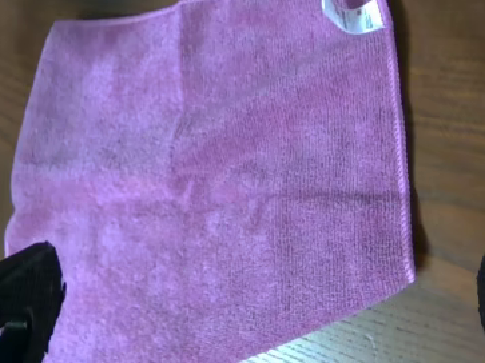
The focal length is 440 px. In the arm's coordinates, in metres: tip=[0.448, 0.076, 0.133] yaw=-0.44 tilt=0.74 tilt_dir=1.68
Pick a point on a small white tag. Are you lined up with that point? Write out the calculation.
Small white tag: at (358, 22)
Going straight down, the gripper lands at: (380, 238)
Error right in the picture ≈ -0.007 m
Error up in the picture ≈ 0.114 m
Picture right, in the arm's axes = (cos(yaw), sin(yaw)) = (cos(-0.44), sin(-0.44)) = (0.905, -0.426)
Picture up, in the arm's axes = (-sin(yaw), cos(yaw)) = (0.426, 0.905)
Move = error right × picture right + error up × picture up = -0.007 × (0.905, -0.426) + 0.114 × (0.426, 0.905) = (0.042, 0.106) m
New position = tip + move = (0.448, 0.076) + (0.042, 0.106) = (0.490, 0.182) m
Length of the move = √(0.042² + 0.106²) = 0.114 m
Lined up (within 0.02 m)? 0.114 ≥ 0.02, so no
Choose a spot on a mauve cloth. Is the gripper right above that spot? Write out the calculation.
Mauve cloth: at (210, 171)
Going straight down, the gripper lands at: (380, 238)
Error right in the picture ≈ -0.099 m
Error up in the picture ≈ 0.035 m
Picture right, in the arm's axes = (cos(yaw), sin(yaw)) = (cos(-0.44), sin(-0.44)) = (0.905, -0.426)
Picture up, in the arm's axes = (-sin(yaw), cos(yaw)) = (0.426, 0.905)
Move = error right × picture right + error up × picture up = -0.099 × (0.905, -0.426) + 0.035 × (0.426, 0.905) = (-0.075, 0.074) m
New position = tip + move = (0.448, 0.076) + (-0.075, 0.074) = (0.373, 0.150) m
Length of the move = √((-0.075)² + 0.074²) = 0.105 m
Lined up (within 0.02 m)? 0.105 ≥ 0.02, so no
